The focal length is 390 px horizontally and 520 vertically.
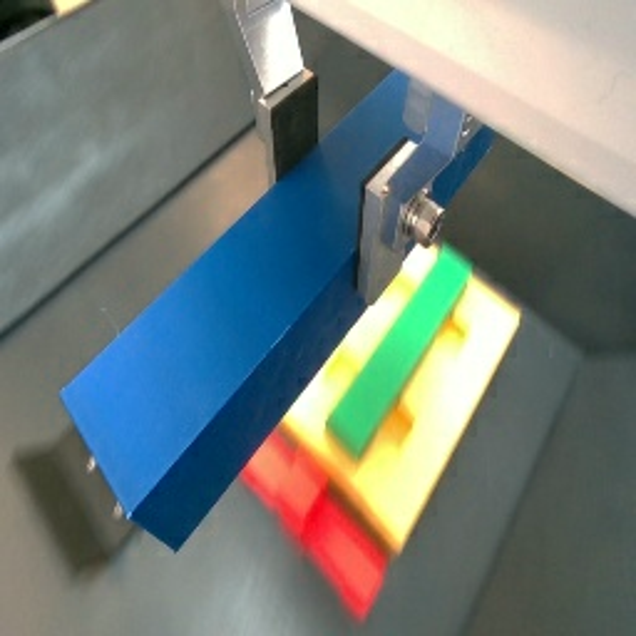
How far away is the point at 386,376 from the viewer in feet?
1.166

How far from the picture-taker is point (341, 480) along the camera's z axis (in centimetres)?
35.2

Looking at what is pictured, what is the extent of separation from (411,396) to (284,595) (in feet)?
0.600

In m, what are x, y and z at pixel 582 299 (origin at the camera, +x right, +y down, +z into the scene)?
(0.298, -0.015, 0.421)

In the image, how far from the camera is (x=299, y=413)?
0.367 metres

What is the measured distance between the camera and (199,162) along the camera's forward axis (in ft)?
1.924

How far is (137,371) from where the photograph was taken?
0.106m

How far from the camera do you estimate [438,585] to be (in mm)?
358

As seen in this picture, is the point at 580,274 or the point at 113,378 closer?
the point at 113,378

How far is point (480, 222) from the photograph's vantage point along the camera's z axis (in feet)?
1.529

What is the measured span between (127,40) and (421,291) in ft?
1.532

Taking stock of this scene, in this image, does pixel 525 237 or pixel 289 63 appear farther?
pixel 525 237

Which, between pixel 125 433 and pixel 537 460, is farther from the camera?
pixel 537 460

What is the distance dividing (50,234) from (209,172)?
0.724ft

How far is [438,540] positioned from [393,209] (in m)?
0.340

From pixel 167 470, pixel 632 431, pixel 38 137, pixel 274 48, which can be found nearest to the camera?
pixel 167 470

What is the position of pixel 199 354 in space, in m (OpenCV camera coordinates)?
(-0.031, 0.008, 0.108)

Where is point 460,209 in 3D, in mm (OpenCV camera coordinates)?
(186, -100, 478)

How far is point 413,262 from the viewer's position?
448 mm

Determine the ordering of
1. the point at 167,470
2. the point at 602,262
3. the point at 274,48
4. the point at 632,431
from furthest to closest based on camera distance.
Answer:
1. the point at 602,262
2. the point at 632,431
3. the point at 274,48
4. the point at 167,470

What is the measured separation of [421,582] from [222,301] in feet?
1.097

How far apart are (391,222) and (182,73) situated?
1.844ft

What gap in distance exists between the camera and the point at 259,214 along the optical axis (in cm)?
13.0
